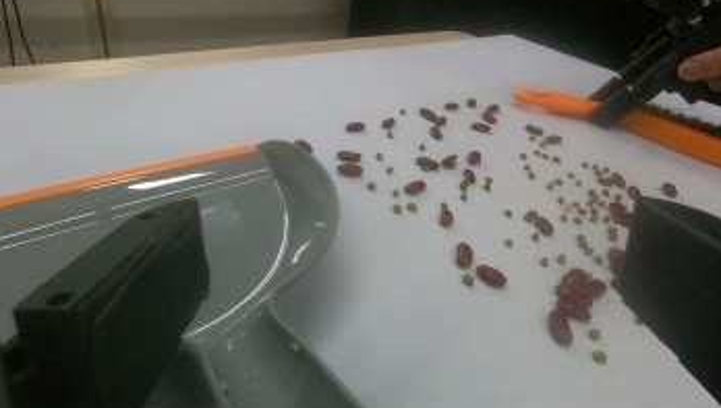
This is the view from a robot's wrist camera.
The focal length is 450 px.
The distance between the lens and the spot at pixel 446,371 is 17.6 cm.
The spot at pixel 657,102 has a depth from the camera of 49.8 cm.
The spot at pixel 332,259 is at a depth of 21.9 cm.
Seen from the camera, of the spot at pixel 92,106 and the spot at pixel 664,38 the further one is the spot at pixel 664,38.
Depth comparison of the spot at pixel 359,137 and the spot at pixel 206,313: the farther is the spot at pixel 359,137.
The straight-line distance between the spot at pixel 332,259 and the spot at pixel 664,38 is 36.6 cm.
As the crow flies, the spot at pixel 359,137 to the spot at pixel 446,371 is 19.5 cm.
